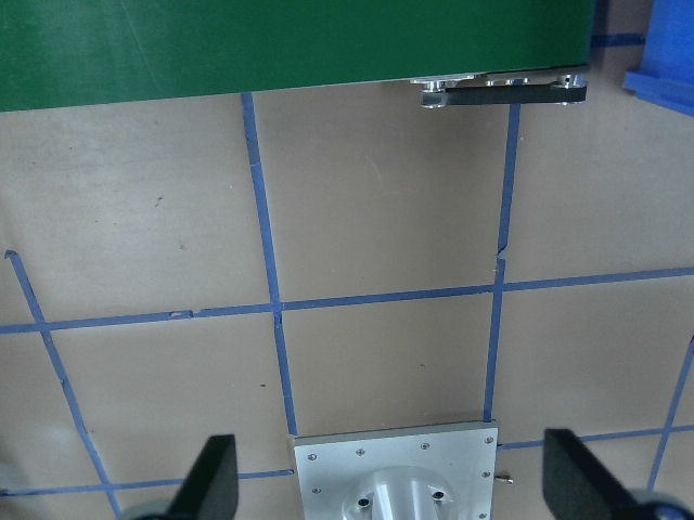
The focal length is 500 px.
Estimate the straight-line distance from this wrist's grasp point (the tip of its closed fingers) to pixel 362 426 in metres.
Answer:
0.479

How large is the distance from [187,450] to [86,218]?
1.024ft

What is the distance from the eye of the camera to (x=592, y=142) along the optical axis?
471mm

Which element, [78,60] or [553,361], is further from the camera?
[553,361]

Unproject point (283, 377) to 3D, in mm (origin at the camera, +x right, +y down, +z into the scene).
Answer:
(-75, 134, 576)

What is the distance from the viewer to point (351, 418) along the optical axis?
0.610 metres

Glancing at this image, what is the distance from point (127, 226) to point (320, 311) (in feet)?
0.685

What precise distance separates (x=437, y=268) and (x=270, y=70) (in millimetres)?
262

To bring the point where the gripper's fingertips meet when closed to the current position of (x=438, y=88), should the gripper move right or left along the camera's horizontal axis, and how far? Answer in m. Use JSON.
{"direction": "right", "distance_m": 0.059}

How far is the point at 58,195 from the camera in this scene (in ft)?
1.527

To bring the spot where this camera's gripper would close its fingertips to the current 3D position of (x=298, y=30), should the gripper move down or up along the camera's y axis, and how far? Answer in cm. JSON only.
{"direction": "up", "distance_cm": 21.7}

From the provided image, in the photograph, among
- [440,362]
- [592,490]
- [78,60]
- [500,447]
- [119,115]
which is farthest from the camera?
[500,447]

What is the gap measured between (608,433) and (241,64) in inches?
24.39

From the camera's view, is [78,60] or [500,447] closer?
[78,60]

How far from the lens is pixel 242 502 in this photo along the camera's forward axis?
2.187 feet

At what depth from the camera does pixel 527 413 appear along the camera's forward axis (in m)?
0.622

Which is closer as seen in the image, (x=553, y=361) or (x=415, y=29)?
(x=415, y=29)

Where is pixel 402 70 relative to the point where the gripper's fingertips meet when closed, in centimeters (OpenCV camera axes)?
(2.7, -19.5, 20.6)

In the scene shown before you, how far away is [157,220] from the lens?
18.98 inches

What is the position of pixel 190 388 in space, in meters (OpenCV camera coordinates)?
(-0.181, 0.146, 0.575)

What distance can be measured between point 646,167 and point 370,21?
31.3 centimetres

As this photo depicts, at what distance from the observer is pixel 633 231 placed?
0.515 m

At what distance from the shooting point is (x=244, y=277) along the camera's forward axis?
51.5cm

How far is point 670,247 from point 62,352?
0.657 m

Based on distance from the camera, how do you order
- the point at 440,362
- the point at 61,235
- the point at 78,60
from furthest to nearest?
the point at 440,362 > the point at 61,235 > the point at 78,60

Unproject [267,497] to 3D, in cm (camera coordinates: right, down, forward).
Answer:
(-10.8, 31.4, 66.6)

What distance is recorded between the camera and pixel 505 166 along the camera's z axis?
1.564ft
